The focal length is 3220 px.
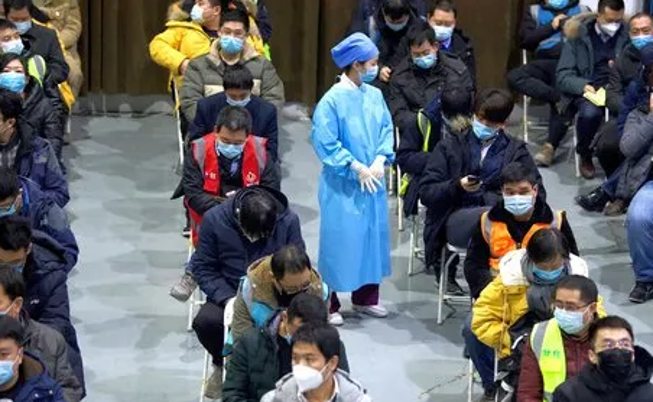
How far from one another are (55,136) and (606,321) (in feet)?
23.6

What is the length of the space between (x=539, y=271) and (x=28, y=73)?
5.83 meters

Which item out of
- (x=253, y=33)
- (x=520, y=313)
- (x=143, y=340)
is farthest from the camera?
(x=253, y=33)

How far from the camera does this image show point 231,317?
13.6m

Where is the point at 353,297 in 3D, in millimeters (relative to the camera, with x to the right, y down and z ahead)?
(148, 533, 17863)

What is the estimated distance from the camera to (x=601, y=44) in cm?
2170

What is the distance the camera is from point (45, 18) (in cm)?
2238

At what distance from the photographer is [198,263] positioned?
1502 centimetres

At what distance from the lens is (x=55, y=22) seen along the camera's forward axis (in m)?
22.8

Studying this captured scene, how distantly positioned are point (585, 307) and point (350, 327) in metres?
4.55

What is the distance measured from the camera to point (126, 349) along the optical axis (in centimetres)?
1674

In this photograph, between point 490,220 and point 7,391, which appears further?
point 490,220

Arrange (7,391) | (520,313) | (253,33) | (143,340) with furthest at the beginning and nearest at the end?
1. (253,33)
2. (143,340)
3. (520,313)
4. (7,391)

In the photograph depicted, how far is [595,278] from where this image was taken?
18.9m

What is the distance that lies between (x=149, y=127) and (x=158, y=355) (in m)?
7.57

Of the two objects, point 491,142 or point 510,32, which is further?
point 510,32

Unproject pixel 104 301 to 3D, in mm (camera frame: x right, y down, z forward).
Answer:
(-1236, 560, 17978)

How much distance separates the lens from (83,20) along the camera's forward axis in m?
24.0

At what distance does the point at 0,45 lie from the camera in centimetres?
1929

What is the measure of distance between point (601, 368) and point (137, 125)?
39.8 ft

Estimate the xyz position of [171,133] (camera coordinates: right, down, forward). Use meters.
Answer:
(-1.14, -0.50, 23.76)

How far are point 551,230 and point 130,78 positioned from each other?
35.3 feet

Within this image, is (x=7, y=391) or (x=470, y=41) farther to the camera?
(x=470, y=41)
